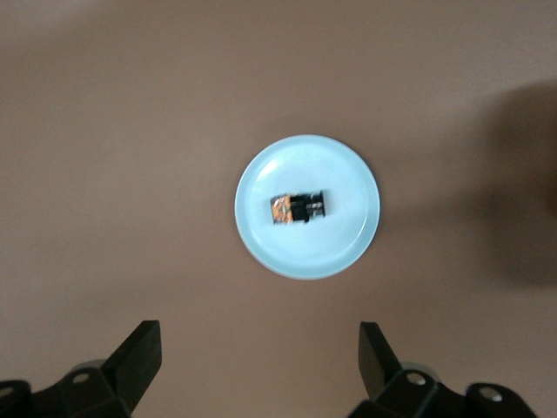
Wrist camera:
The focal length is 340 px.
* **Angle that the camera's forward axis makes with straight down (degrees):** 11 deg
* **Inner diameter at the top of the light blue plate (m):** 0.173 meters
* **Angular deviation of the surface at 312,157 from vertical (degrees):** 84 deg
